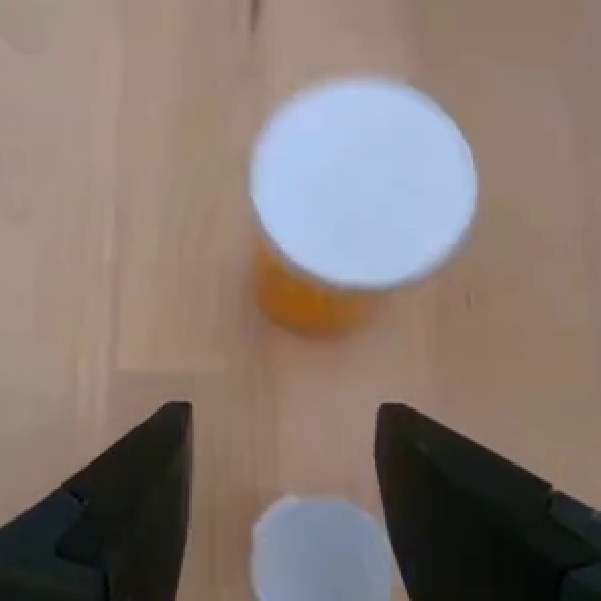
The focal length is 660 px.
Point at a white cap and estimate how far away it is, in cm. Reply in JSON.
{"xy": [361, 159], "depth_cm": 13.0}
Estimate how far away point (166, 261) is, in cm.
19.4
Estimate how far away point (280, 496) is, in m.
0.182
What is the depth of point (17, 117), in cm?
20.3
